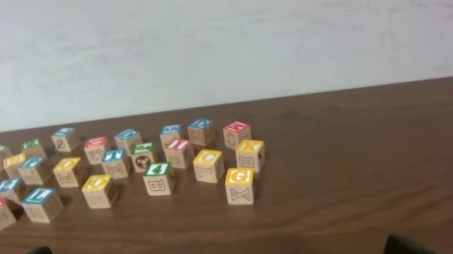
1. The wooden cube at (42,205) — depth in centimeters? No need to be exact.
37 centimetres
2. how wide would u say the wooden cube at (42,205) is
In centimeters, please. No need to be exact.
4 centimetres
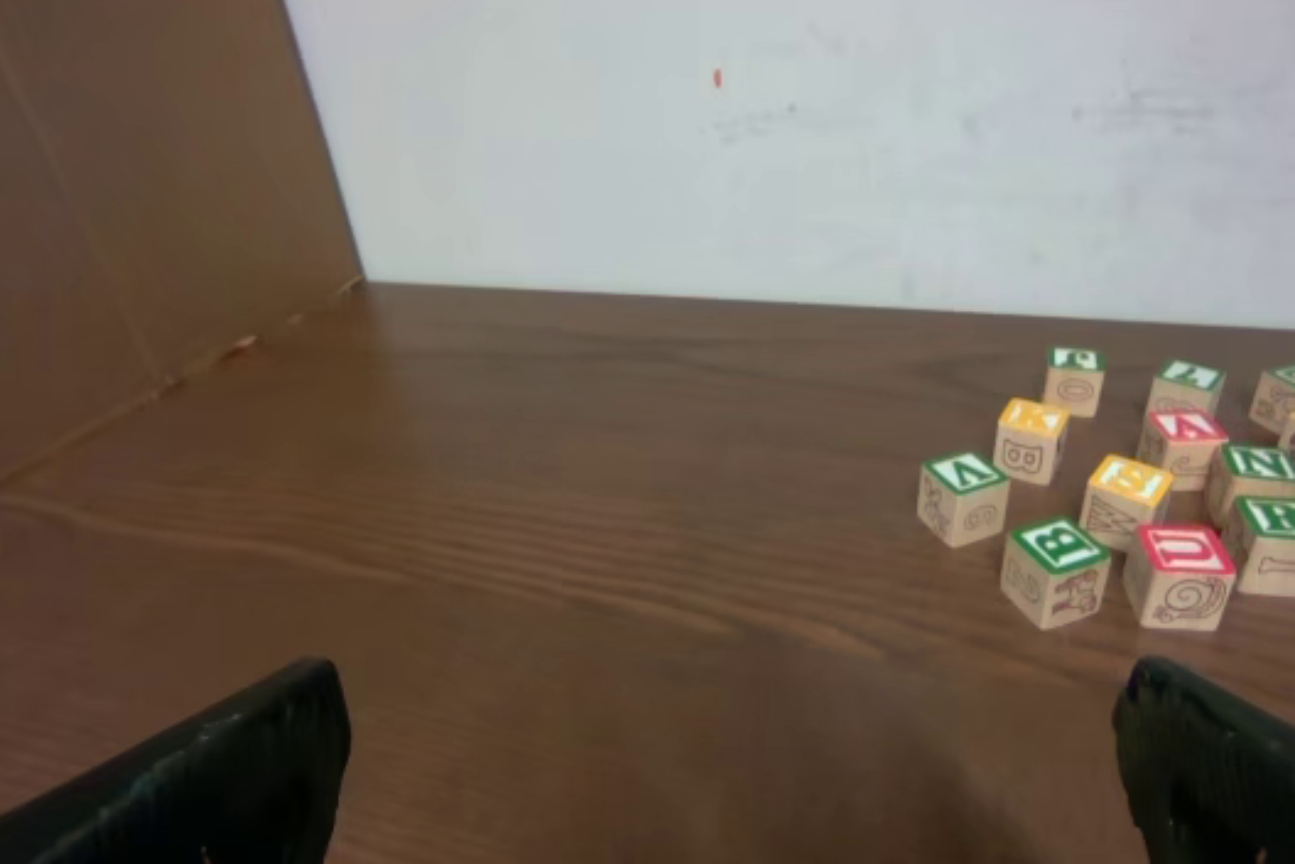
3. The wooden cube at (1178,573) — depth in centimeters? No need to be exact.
31 centimetres
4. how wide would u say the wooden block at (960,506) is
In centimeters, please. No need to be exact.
4 centimetres
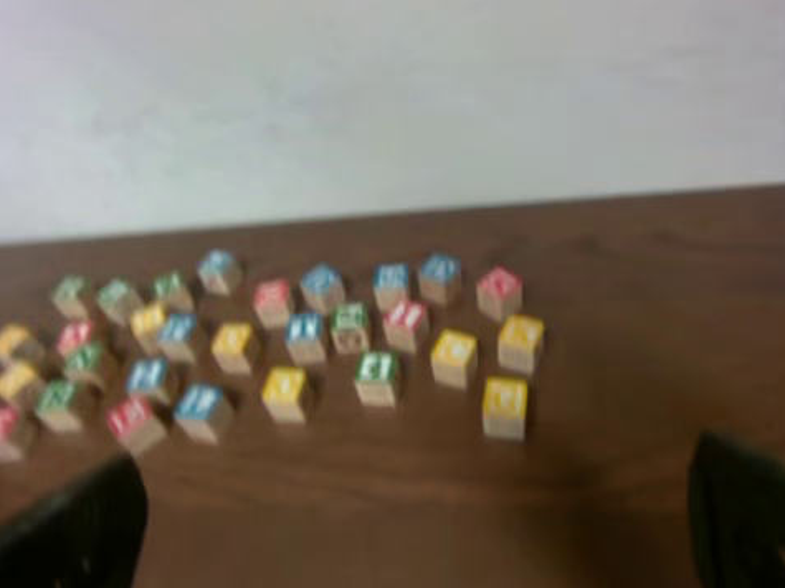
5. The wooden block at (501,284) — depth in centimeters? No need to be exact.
47 centimetres
